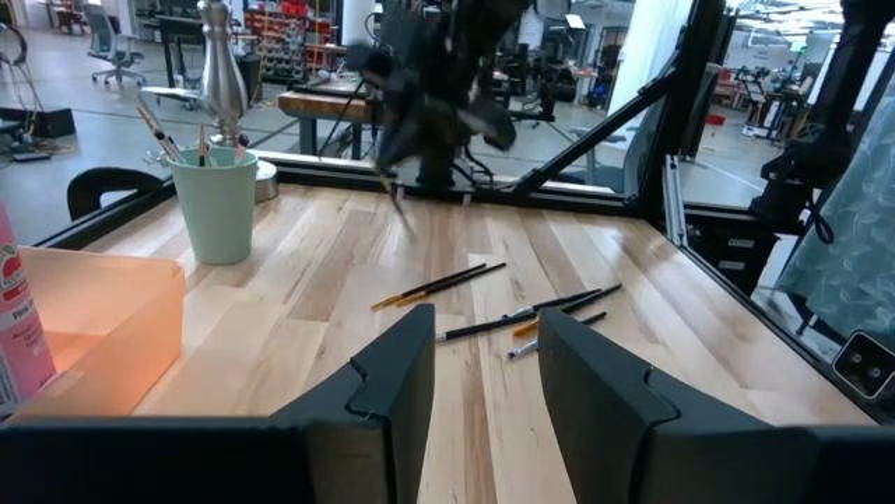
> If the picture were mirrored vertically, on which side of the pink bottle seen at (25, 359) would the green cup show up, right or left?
Right.
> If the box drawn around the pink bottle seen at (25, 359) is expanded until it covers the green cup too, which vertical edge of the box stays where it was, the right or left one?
Left.
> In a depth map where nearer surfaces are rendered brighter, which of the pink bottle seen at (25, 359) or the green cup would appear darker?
The green cup.
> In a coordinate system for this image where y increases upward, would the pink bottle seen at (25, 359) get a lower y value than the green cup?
Yes.
